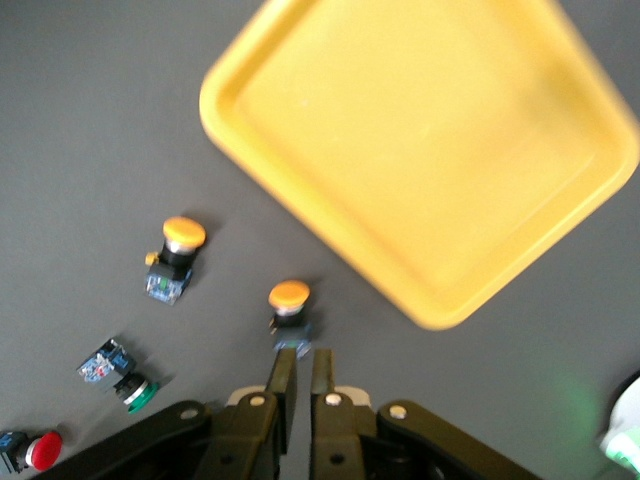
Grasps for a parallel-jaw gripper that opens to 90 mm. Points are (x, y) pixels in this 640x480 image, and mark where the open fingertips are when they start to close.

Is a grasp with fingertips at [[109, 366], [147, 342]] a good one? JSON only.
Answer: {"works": false, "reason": "finger_hits_object"}

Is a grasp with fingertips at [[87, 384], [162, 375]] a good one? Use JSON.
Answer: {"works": true}

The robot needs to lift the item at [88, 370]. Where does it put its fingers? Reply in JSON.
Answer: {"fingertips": [[77, 381], [150, 358]]}

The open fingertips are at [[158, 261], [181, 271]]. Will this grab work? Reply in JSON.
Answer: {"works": false, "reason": "too_narrow"}

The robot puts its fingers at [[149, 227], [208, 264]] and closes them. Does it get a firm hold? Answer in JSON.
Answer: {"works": true}

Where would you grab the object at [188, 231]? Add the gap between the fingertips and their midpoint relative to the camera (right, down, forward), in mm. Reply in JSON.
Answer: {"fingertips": [[129, 270], [218, 259]], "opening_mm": 90, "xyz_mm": [-149, 24, 385]}

